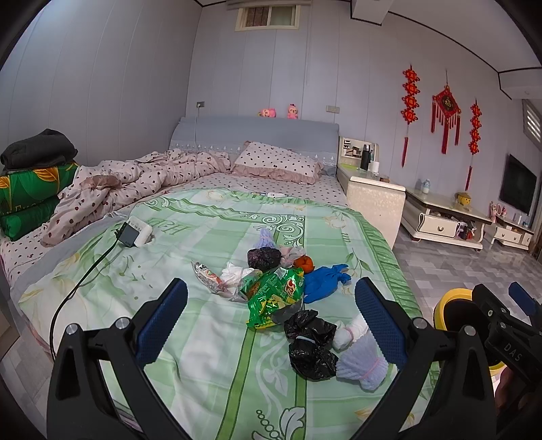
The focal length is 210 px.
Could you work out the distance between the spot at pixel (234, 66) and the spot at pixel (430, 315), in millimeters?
3216 mm
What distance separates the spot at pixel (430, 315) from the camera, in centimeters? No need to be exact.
90 cm
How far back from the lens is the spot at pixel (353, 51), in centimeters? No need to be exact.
179 cm
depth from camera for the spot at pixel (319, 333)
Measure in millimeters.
281 mm
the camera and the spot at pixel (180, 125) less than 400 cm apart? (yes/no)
yes
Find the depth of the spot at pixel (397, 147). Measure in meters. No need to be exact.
2.14 m
